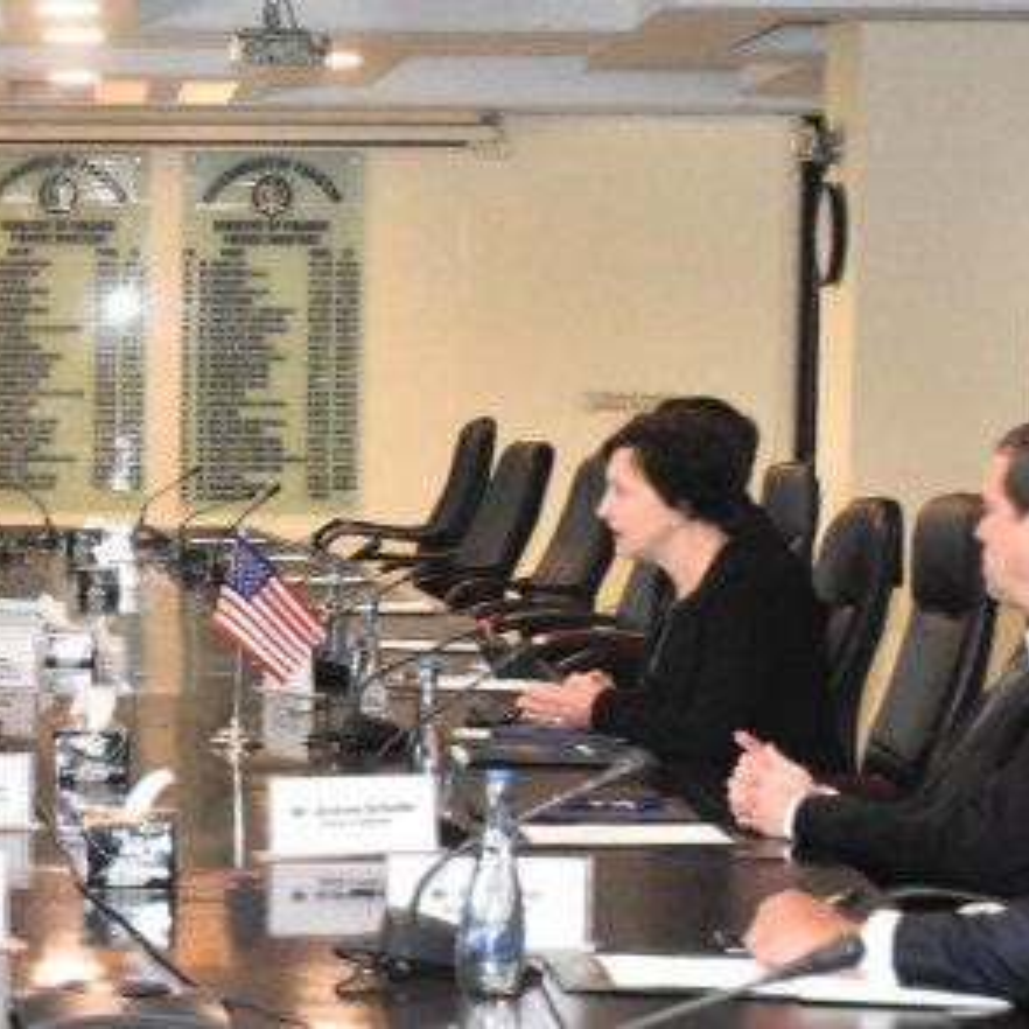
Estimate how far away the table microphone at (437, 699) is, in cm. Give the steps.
Opposite edges: (485, 620), (389, 739)
Physical size across the line of sight ≈ 21.2 cm
Apparent size = √((485 − 389)² + (739 − 620)²) = 153 px
Focal length ≈ 3030 px
Depth = focal length × physical size ÷ apparent size = 3030 × 21.2 ÷ 153 = 419.8 cm
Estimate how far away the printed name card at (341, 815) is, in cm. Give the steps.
Opposite edges: (264, 817), (439, 814)
Physical size across the line of sight ≈ 19.9 cm
Apparent size = √((439 − 264)² + (817 − 814)²) = 175 px
Depth = focal length × physical size ÷ apparent size = 3030 × 19.9 ÷ 175 = 344.6 cm
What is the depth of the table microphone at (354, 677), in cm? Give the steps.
Opposite edges: (310, 749), (482, 632)
Physical size across the line of sight ≈ 30.9 cm
Apparent size = √((482 − 310)² + (749 − 632)²) = 208 px
Depth = focal length × physical size ÷ apparent size = 3030 × 30.9 ÷ 208 = 450.1 cm
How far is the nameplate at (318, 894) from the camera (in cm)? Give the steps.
Opposite edges: (265, 901), (385, 898)
Physical size across the line of sight ≈ 12.6 cm
Apparent size = √((385 − 265)² + (901 − 898)²) = 120 px
Depth = focal length × physical size ÷ apparent size = 3030 × 12.6 ÷ 120 = 318.1 cm
